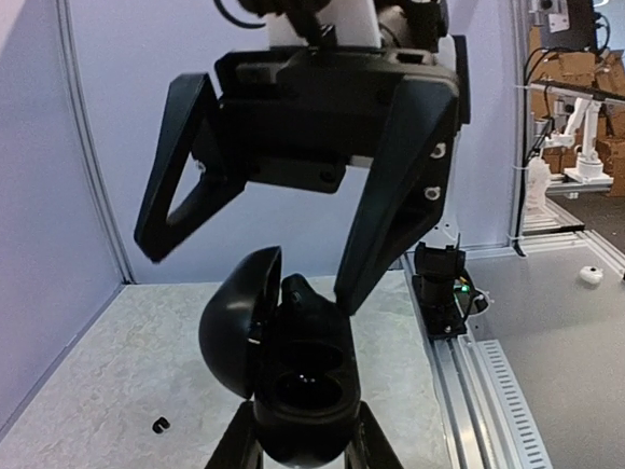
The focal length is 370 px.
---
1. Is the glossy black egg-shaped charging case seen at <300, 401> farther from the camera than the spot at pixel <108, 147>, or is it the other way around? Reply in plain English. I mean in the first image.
The spot at pixel <108, 147> is farther.
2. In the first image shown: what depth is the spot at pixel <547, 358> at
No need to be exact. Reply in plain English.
Roughly 484 millimetres.
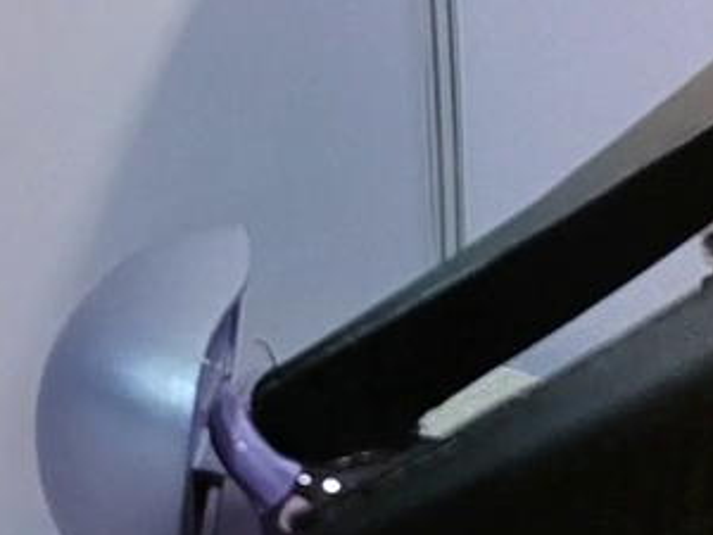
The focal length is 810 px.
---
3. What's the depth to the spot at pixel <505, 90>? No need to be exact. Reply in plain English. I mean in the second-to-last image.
Roughly 679 millimetres from the viewpoint.
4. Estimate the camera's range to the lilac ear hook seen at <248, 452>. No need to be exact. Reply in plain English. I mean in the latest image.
74 millimetres from the camera.
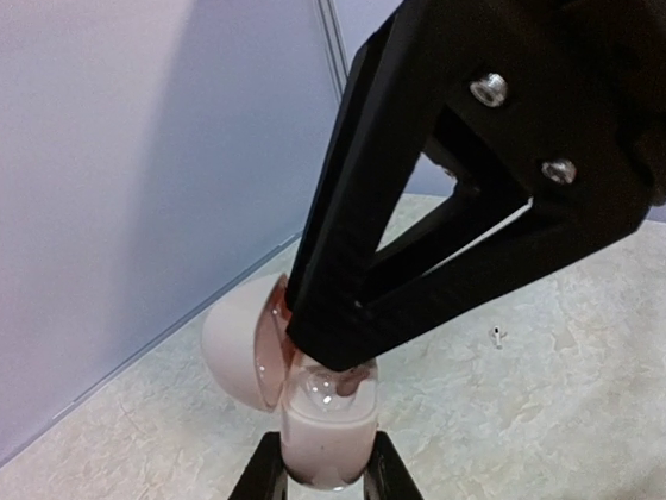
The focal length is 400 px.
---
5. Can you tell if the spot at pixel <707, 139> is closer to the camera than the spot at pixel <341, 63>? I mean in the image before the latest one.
Yep
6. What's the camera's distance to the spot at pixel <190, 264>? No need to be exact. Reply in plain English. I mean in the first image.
Approximately 908 millimetres.
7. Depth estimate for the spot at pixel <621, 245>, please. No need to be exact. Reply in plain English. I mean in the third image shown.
Looks like 518 millimetres.
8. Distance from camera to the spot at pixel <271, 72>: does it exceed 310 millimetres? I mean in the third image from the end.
Nope
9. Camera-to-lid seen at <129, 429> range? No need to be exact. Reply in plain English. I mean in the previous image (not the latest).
75 millimetres, roughly.
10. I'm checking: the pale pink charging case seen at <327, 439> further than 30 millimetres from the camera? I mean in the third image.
Yep
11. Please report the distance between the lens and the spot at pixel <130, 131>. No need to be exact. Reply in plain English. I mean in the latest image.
527 millimetres from the camera.
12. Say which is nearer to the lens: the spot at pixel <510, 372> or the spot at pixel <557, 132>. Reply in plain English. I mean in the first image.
The spot at pixel <510, 372> is closest.
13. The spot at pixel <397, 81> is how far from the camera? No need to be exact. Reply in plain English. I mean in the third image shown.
It's roughly 63 millimetres from the lens.
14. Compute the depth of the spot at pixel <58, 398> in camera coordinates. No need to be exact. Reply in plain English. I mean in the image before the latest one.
Somewhere near 79 millimetres.
